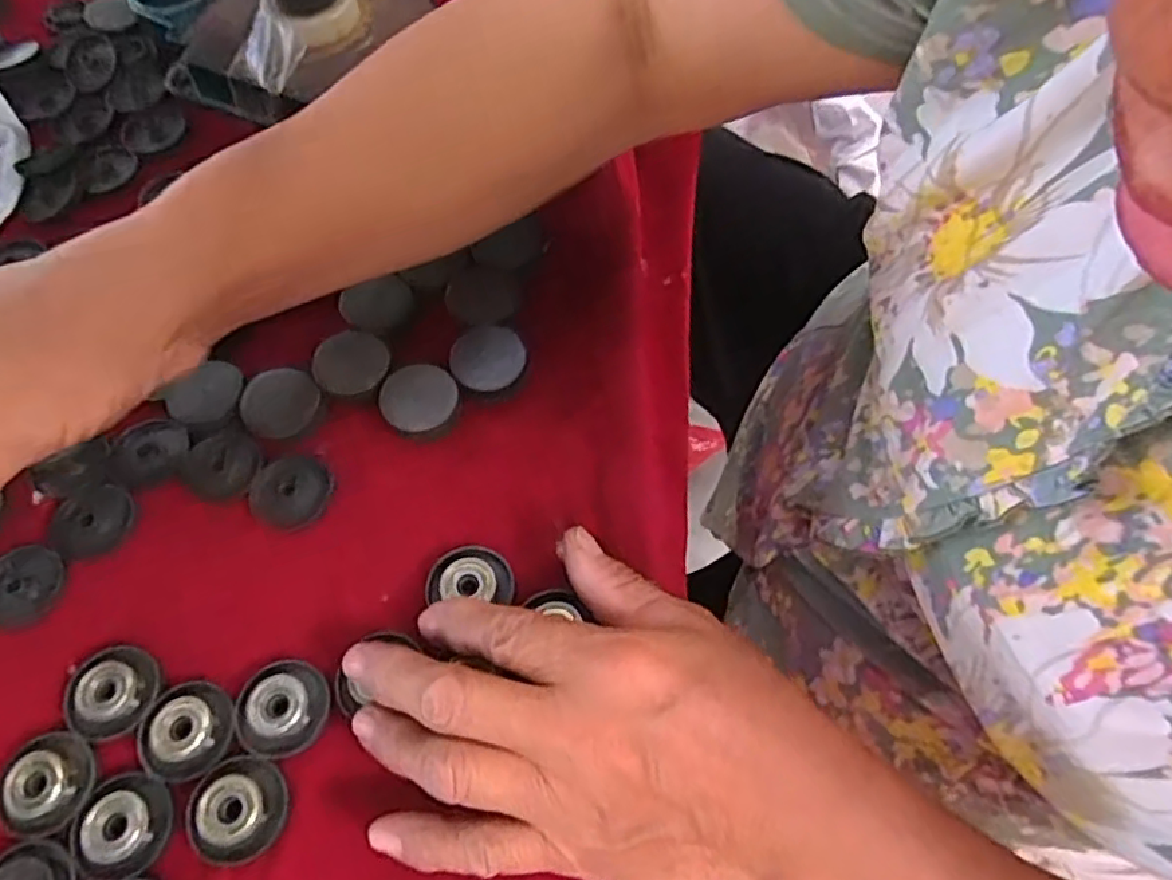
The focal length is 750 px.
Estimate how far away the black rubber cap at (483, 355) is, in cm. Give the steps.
Edges: (448, 359), (527, 359)
Actual size: about 3.5 cm
Size in the image = 527 - 448 = 79 px
Distance from the camera = focal length * actual size / size in the image = 750 * 3.5 / 79 = 33.2 cm
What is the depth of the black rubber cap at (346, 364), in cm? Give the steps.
Edges: (311, 363), (390, 363)
Actual size: about 3.5 cm
Size in the image = 390 - 311 = 79 px
Distance from the camera = focal length * actual size / size in the image = 750 * 3.5 / 79 = 33.2 cm
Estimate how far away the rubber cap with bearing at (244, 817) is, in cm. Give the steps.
Edges: (240, 755), (239, 865)
Actual size: about 3.8 cm
Size in the image = sqrt((240 - 239)^2 + (865 - 755)^2) = 110 px
Distance from the camera = focal length * actual size / size in the image = 750 * 3.8 / 110 = 25.9 cm
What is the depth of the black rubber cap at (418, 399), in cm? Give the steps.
Edges: (378, 399), (459, 399)
Actual size: about 3.5 cm
Size in the image = 459 - 378 = 81 px
Distance from the camera = focal length * actual size / size in the image = 750 * 3.5 / 81 = 32.4 cm
